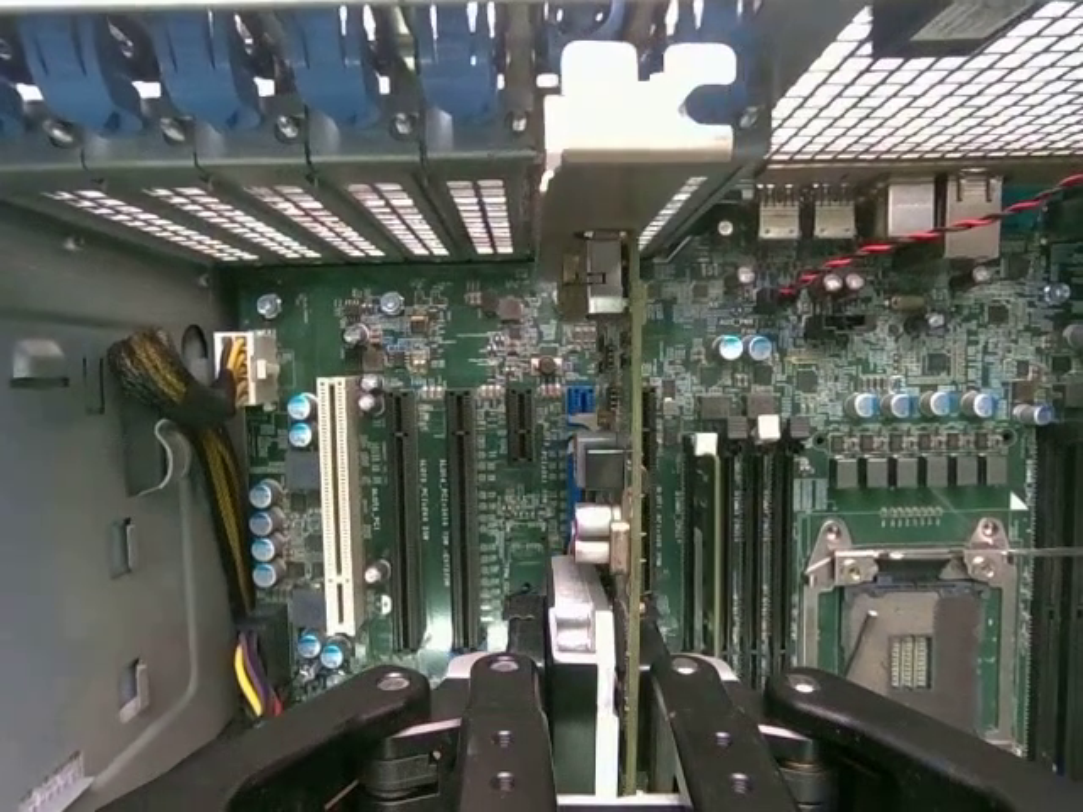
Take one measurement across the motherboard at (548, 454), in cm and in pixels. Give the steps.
Real size ~ 27.6 cm
Edges: (248, 436), (1035, 485)
Size in pixels = sqrt((1035 - 248)**2 + (485 - 436)**2) = 789 px
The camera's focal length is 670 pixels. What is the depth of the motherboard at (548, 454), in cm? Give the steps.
Distance from the camera = focal length * real size / size in pixels = 670 * 27.6 / 789 = 23.4 cm
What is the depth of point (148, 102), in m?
0.114
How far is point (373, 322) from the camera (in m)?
0.228
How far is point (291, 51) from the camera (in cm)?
10.4
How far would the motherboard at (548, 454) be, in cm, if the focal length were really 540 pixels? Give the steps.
Distance from the camera = focal length * real size / size in pixels = 540 * 27.6 / 789 = 18.9 cm
